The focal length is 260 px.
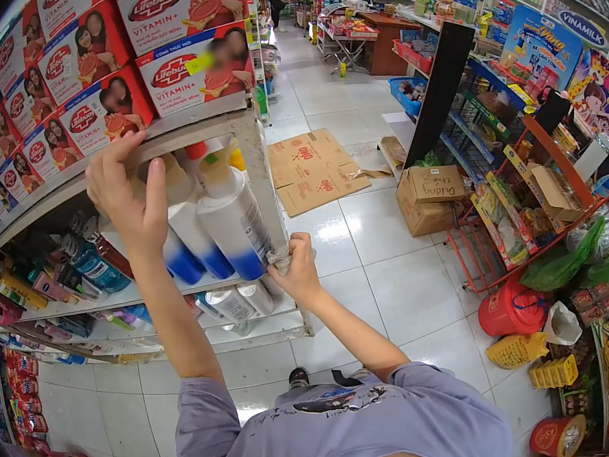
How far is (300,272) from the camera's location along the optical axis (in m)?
0.37

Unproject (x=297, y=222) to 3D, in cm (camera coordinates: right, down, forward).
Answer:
(-4.4, -3.8, 156.7)

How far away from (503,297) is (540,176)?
656 mm

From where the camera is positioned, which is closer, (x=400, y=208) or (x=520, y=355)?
(x=520, y=355)

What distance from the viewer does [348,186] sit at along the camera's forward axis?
5.558 feet

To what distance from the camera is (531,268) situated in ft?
2.66

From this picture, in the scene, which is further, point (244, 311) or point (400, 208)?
point (400, 208)

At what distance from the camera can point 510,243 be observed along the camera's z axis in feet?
2.93

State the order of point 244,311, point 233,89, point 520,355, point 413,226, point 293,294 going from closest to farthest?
point 233,89, point 293,294, point 244,311, point 520,355, point 413,226

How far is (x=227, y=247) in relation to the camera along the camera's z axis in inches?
13.46

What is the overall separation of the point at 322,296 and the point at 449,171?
1.26 meters

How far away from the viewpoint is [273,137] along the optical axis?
2023 millimetres

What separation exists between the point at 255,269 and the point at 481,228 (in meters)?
1.57

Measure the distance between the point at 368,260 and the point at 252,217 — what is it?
1.20 m

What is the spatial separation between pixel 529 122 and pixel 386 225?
3.461 feet

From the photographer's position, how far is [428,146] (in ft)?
4.53

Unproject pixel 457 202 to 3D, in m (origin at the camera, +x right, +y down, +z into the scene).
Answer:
(0.884, -0.155, 1.283)

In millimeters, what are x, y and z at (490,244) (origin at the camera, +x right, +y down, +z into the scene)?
(1197, 97, 1330)

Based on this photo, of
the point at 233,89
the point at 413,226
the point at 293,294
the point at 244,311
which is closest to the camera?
the point at 233,89

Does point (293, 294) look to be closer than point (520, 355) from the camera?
Yes

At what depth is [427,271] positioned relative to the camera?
1.35m

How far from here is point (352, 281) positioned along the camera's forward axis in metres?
1.32

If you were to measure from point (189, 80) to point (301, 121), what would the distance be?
6.955 feet
